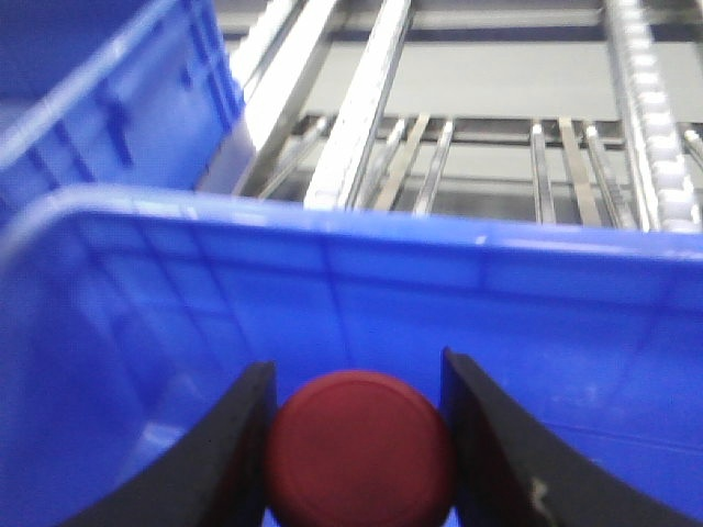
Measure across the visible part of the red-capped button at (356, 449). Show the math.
Physical size ≈ 3.3 cm
Opposite edges: (267, 449), (452, 449)
Size in the image = 452 - 267 = 185 px
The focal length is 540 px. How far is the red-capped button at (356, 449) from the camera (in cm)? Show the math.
Depth = focal length × physical size / size in the image = 540 × 3.3 / 185 = 9.6 cm
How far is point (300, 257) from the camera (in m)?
0.25
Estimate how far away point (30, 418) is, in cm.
25.9
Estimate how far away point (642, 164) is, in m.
0.49
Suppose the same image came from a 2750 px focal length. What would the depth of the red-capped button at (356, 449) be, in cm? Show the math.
Depth = focal length × physical size / size in the image = 2750 × 3.3 / 185 = 49.1 cm
